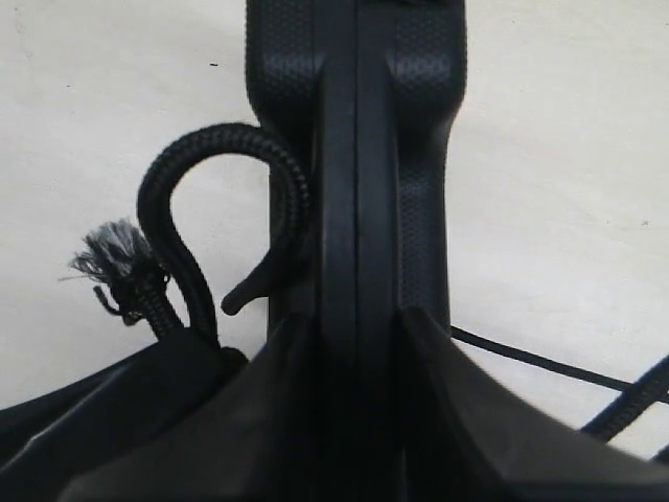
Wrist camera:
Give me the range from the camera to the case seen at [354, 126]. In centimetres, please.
11.8
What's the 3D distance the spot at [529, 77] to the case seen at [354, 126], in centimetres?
27.1
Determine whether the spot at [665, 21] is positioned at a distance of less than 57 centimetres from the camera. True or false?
true
